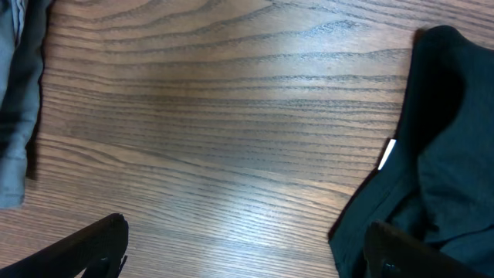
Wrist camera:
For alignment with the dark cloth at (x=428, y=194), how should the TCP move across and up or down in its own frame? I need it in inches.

In gripper coordinates, pointing the fingers straight at the dark cloth at (x=428, y=194) calls for a shift of 5.8 in right and 2.2 in down.

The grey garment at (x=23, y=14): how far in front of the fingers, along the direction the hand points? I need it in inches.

3.1 in forward.

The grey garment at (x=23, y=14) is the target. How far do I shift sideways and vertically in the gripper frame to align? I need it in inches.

To line the gripper up with the grey garment at (x=23, y=14) in its own frame, it should move 4.7 in left and 2.9 in up.

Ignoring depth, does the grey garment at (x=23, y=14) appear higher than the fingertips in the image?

Yes.

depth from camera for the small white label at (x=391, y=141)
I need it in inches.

The camera is 7.6 in from the small white label at (x=391, y=141).

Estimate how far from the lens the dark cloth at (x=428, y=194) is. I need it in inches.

8.0 in.

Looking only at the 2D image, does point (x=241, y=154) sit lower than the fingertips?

No.

